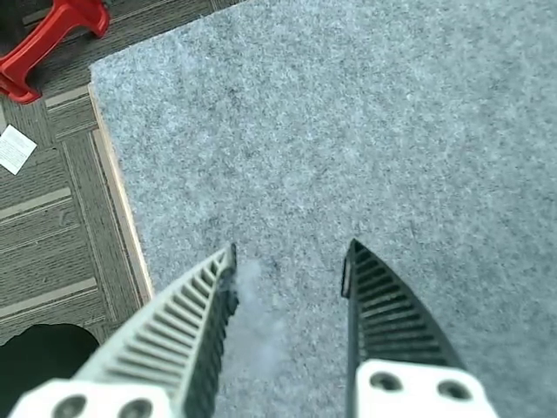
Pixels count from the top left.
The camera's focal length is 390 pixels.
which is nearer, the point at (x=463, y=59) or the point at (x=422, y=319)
I'd say the point at (x=422, y=319).
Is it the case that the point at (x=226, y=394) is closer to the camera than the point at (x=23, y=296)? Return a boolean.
true
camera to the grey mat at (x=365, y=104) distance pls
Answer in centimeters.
I'd estimate 24.9 cm.
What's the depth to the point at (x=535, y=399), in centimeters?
Looks like 23.6 cm.
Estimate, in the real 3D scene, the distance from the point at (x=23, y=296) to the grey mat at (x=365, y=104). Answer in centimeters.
I get 115.8 cm.
